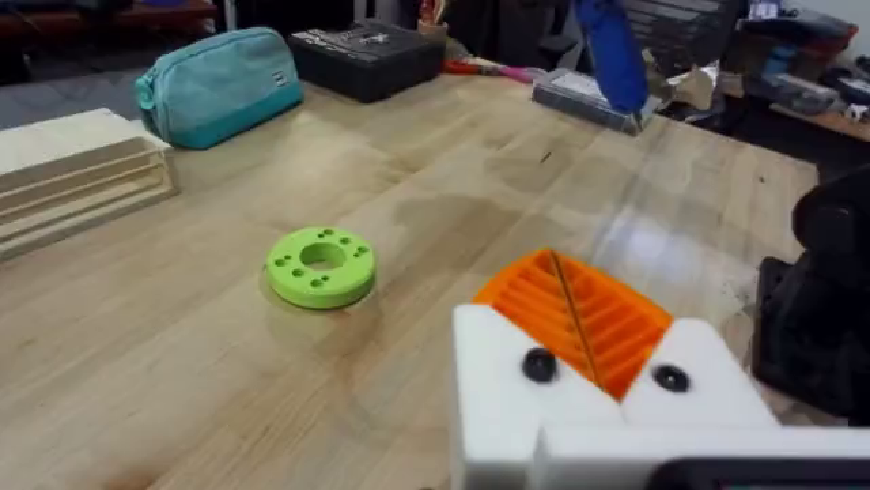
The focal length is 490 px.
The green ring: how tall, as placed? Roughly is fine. 21 mm
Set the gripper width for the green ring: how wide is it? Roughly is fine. 84 mm
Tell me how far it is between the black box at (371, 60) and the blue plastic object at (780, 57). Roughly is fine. 1480 mm
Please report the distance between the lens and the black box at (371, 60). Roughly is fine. 711 mm
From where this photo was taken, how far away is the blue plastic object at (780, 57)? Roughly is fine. 1545 mm
